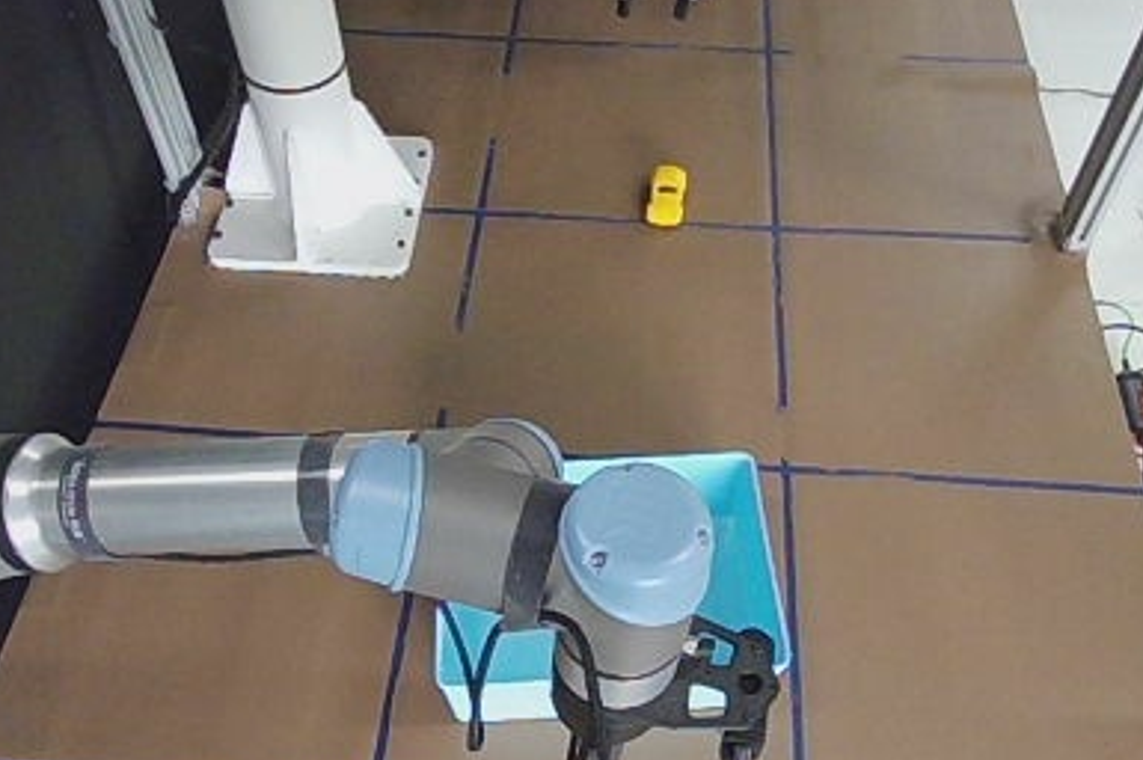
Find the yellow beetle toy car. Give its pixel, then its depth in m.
(669, 182), 1.464 m
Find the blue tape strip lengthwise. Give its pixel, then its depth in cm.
(770, 46), 170.8 cm
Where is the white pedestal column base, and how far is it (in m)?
(313, 176), 1.371 m
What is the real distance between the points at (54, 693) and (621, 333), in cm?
74.4
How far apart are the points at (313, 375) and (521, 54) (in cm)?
69.1
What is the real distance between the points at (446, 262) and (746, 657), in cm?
90.4
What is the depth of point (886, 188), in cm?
151.2
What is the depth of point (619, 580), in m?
0.516
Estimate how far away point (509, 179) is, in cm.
152.1
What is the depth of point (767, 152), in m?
1.560
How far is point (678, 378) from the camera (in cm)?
131.0
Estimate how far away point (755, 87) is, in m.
1.647
